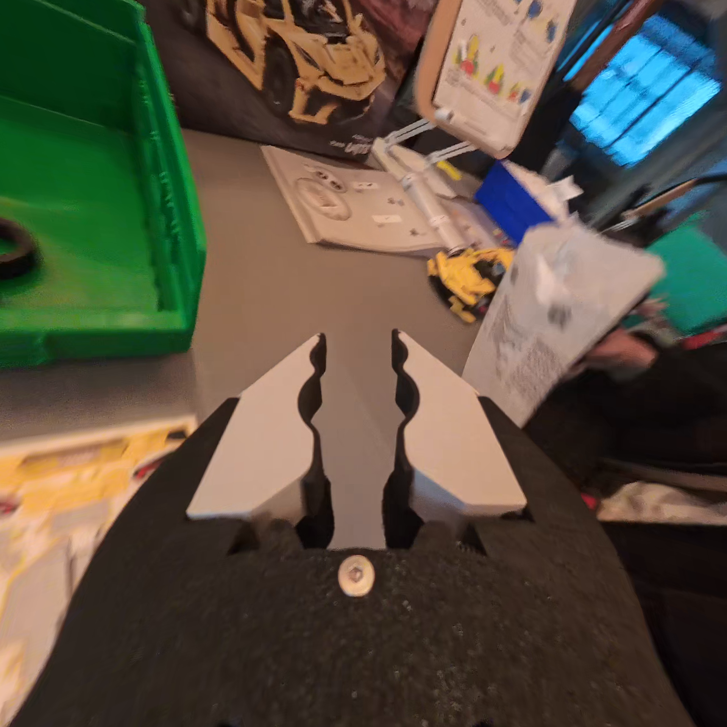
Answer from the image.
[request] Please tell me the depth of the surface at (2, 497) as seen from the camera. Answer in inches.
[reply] 5.6 in
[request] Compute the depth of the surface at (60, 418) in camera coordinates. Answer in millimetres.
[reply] 168 mm
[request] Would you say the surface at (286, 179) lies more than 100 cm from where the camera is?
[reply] no
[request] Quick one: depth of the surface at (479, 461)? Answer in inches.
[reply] 2.9 in
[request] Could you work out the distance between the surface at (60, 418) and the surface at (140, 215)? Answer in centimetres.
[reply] 18.6 cm
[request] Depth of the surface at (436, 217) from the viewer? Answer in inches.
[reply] 21.3 in
